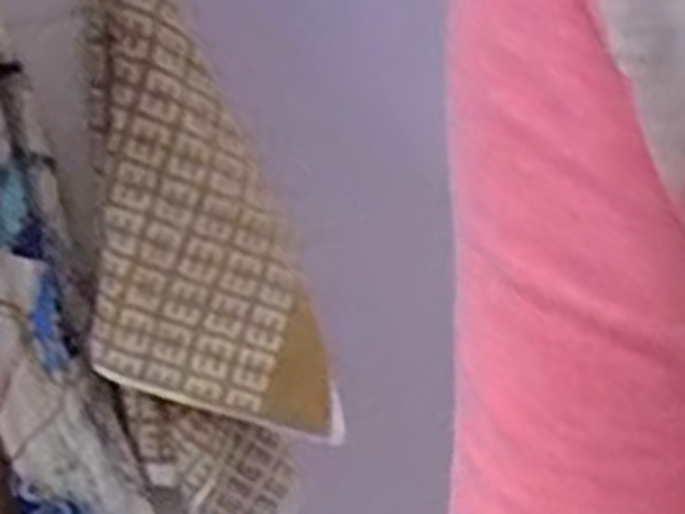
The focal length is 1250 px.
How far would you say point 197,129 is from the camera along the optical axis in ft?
3.159

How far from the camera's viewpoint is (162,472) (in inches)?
40.73

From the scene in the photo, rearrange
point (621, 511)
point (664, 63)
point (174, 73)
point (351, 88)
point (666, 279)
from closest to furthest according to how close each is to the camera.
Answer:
point (664, 63) → point (666, 279) → point (621, 511) → point (174, 73) → point (351, 88)

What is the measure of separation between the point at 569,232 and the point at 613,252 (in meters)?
0.012

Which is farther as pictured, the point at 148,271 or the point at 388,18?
the point at 388,18

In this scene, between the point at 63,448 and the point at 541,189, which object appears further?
the point at 63,448

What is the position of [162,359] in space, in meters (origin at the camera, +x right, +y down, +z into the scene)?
(-0.139, 0.079, 0.966)

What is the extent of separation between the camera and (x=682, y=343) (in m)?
0.249

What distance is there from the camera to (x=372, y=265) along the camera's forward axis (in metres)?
1.121

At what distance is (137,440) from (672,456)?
816 millimetres

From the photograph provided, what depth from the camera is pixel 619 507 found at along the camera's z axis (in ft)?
0.897

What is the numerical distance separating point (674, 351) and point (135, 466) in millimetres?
836

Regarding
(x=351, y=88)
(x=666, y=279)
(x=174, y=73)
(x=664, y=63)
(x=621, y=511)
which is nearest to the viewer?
(x=664, y=63)

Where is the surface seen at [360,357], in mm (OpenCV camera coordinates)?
(16, 88, 1097)

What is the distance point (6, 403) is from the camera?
995 millimetres

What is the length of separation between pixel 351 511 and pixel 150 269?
0.370 metres

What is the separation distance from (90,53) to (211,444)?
325mm

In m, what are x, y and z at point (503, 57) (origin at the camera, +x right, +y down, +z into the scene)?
(0.033, -0.040, 0.255)

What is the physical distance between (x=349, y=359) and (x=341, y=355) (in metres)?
0.013

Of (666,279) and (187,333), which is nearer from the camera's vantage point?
(666,279)

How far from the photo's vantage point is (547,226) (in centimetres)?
26.0

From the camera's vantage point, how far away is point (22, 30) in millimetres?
927

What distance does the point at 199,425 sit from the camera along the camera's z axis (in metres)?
1.024
